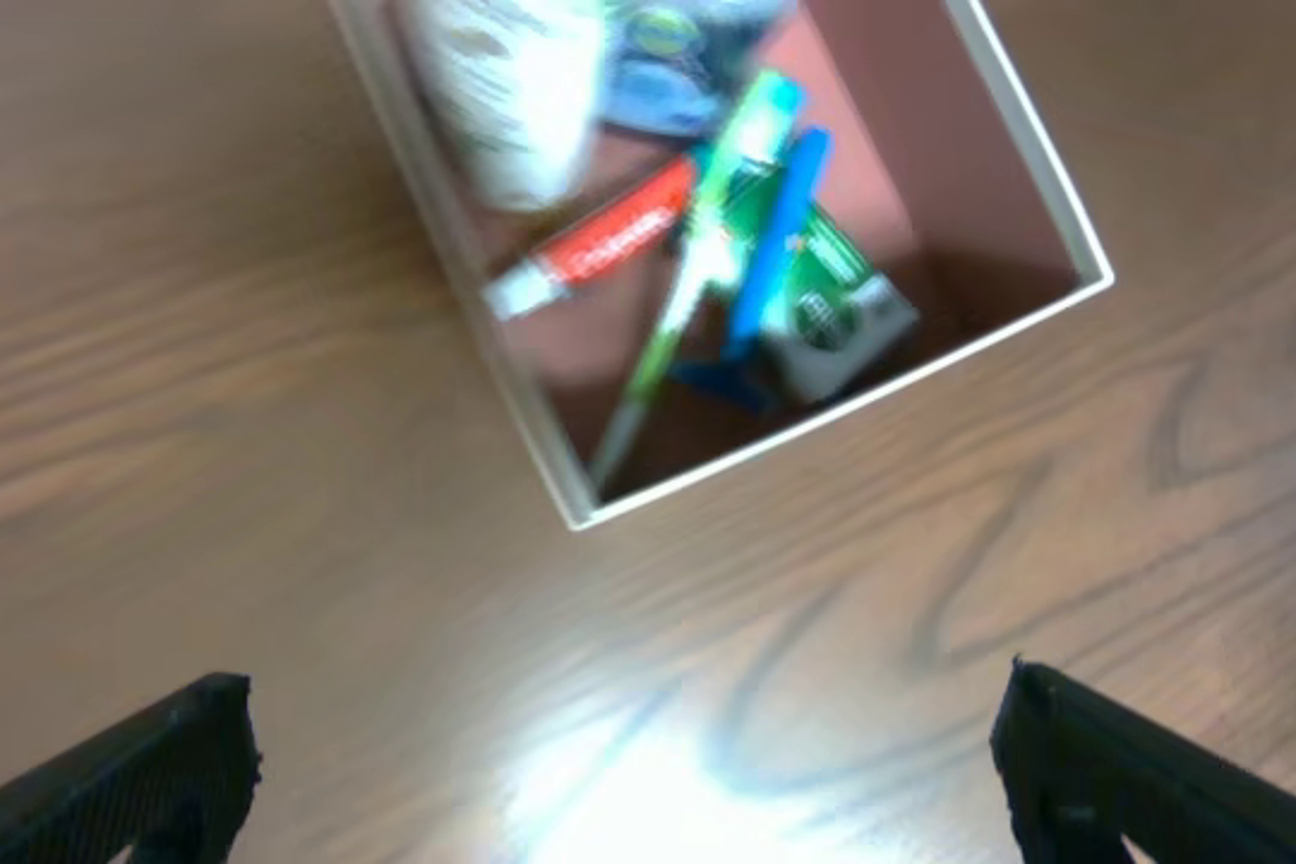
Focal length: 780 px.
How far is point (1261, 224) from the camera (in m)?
0.359
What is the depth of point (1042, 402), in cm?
34.2
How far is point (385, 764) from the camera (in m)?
0.307
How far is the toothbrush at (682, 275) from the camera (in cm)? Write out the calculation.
Physical span ≈ 16.7 cm
Endpoints: (590, 465), (781, 75)
Apparent span = sqrt((781 - 590)^2 + (465 - 75)^2) = 434 px
Depth = focal length * physical span / apparent span = 780 * 16.7 / 434 = 30.0 cm
